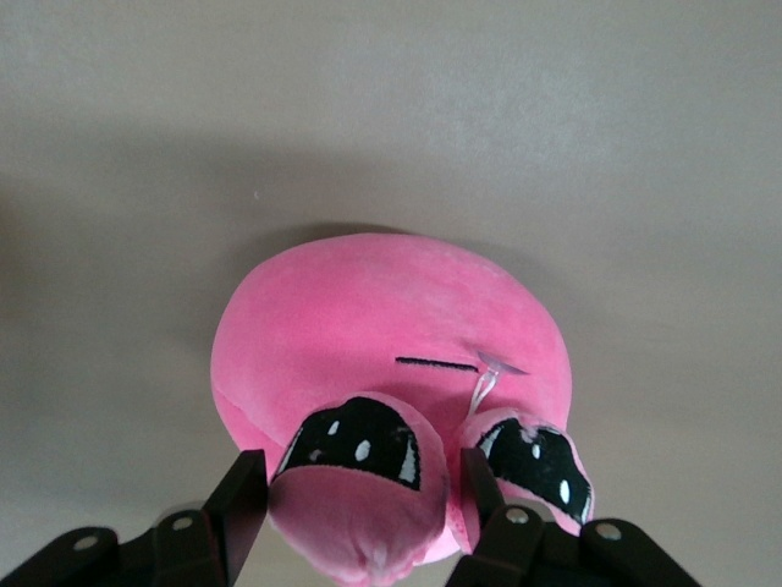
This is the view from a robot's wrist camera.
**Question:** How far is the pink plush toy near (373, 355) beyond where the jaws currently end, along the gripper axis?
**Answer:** 48 mm

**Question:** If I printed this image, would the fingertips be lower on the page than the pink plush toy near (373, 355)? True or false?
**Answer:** True

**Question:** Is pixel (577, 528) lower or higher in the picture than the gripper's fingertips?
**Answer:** Lower

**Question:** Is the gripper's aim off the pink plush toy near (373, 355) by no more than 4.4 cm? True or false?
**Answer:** True

